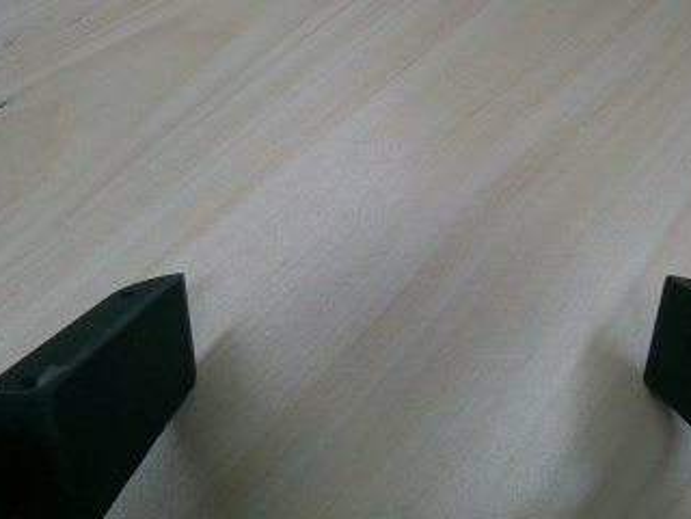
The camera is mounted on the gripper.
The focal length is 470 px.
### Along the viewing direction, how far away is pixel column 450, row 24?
About 14.4 cm.

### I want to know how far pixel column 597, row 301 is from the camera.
About 10.2 cm.

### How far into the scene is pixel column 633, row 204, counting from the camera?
About 11.2 cm.

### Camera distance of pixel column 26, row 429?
About 5.2 cm.

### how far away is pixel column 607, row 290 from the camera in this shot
About 10.3 cm.

